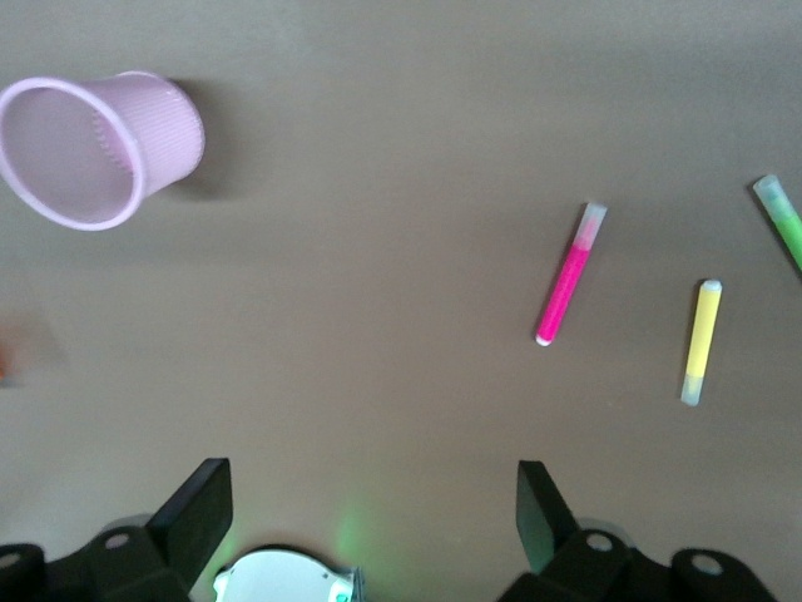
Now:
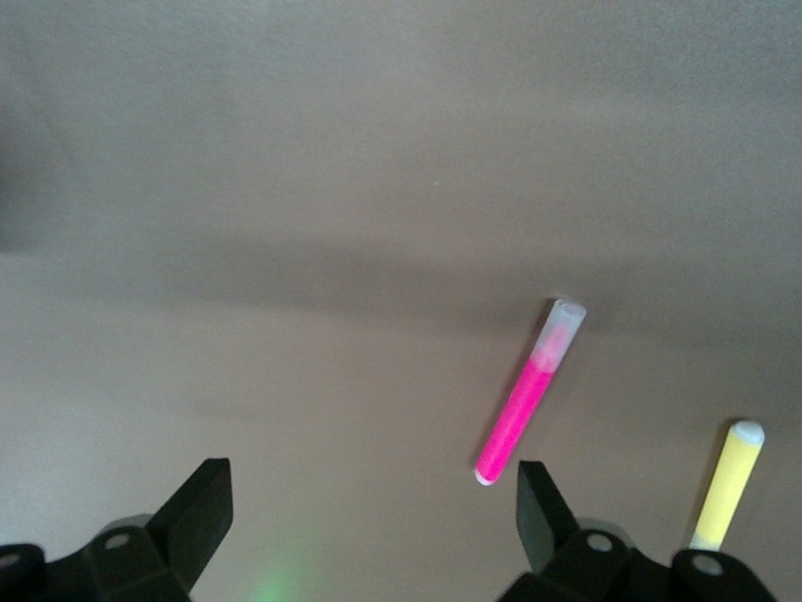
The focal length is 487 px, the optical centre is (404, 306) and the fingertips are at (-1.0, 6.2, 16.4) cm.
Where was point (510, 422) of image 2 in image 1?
[562, 292]
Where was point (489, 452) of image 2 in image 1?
[547, 317]
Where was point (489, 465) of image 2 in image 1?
[547, 329]
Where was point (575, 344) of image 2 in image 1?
[601, 232]
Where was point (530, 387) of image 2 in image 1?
[575, 263]
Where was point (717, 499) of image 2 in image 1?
[698, 340]
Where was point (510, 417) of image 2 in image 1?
[561, 288]
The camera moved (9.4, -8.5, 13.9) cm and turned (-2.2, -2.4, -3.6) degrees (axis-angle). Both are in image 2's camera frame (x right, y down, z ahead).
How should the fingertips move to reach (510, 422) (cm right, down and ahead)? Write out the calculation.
Match in image 1: (562, 292)
Lens distortion: small
Without the rotation = (562, 292) rotated by (2.2, 2.4, 3.6) degrees = (586, 284)
Shift in y = 284 - 422 = -138 px
Pixels from centre = 284 - 306 = -22 px
Depth = (focal length * move down - pixels from centre * move ahead) / shift = (487 * (-8.5) - (-22) * 13.9) / (-138) = (-4139.5 - (-305.8)) / (-138) = -3833.7 / (-138) = 27.8 cm
Right of the camera = (x - centre x) * depth / focal length = (510 - 404) * 27.8 / 487 = 6.1 cm
Down from the camera = (y - centre y) * depth / focal length = (422 - 306) * 27.8 / 487 = 6.6 cm
Offset = (right, down, depth) - fingertips = (6.1, 6.6, 27.8) - (-1.0, 6.2, 16.4) = (7.1, 0.4, 11.4) cm
Between the fingers? no
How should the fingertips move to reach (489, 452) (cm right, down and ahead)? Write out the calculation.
Match in image 1: (547, 317)
Lens distortion: small
Without the rotation = (547, 317) rotated by (2.2, 2.4, 3.6) degrees = (569, 308)
Shift in y = 308 - 452 = -144 px
Pixels from centre = 308 - 306 = 2 px
Depth = (focal length * move down - pixels from centre * move ahead) / shift = (487 * (-8.5) - 2 * 13.9) / (-144) = (-4139.5 - 27.8) / (-144) = -4167.3 / (-144) = 28.9 cm
Right of the camera = (x - centre x) * depth / focal length = (489 - 404) * 28.9 / 487 = 5.0 cm
Down from the camera = (y - centre y) * depth / focal length = (452 - 306) * 28.9 / 487 = 8.7 cm
Offset = (right, down, depth) - fingertips = (5.0, 8.7, 28.9) - (-1.0, 6.2, 16.4) = (6.0, 2.5, 12.5) cm
Between the fingers? no
